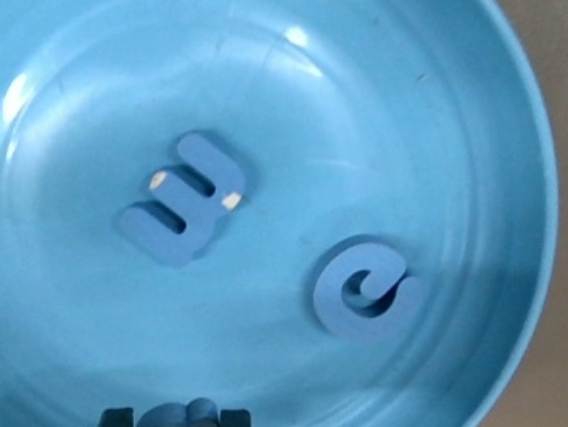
viewer distance to the spot at [31, 274] ... 7.4 inches
the spot at [563, 310] distance from viewpoint ... 8.2 inches
camera range to the spot at [549, 231] ... 6.8 inches
the spot at [378, 4] depth from viewpoint ... 6.7 inches
distance camera to the spot at [460, 29] ... 6.5 inches
camera depth of the spot at [134, 33] ... 6.9 inches
the spot at [256, 347] camera depth ... 7.8 inches
